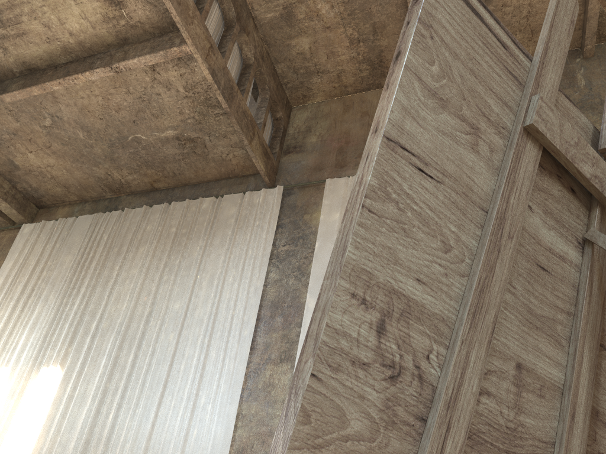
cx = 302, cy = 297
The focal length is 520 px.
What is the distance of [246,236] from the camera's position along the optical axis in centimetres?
1092

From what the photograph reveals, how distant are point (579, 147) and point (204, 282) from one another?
10.2m

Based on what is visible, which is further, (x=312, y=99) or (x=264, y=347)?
(x=312, y=99)

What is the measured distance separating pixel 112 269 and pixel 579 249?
39.8 ft

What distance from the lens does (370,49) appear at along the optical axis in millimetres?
11454

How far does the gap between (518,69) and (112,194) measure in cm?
1411

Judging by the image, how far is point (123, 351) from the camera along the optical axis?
10.4 m

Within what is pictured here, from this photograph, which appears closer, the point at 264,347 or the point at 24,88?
the point at 264,347

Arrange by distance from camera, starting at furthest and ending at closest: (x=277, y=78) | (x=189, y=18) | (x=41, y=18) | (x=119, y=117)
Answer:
(x=277, y=78) → (x=119, y=117) → (x=41, y=18) → (x=189, y=18)

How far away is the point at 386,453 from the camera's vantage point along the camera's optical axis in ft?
1.48

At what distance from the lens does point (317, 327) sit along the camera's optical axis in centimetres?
44

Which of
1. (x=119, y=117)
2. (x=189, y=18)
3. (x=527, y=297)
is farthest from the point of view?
(x=119, y=117)

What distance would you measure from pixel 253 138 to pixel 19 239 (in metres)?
7.30

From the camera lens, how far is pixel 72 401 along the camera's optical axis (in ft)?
33.4

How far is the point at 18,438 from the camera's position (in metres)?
10.1

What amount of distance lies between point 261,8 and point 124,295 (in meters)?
6.77

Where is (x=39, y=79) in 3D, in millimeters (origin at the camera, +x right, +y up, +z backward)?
(-5155, 4272, -10193)

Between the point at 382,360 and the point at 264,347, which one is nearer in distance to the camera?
the point at 382,360

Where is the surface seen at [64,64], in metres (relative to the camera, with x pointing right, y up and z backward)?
(-4.68, 4.57, -10.19)

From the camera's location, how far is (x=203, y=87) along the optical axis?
10.2 metres

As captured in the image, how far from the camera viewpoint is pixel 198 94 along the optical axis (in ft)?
34.2

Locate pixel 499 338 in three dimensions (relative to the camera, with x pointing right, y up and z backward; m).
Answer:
(0.21, -0.04, -0.56)

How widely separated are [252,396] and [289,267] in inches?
107
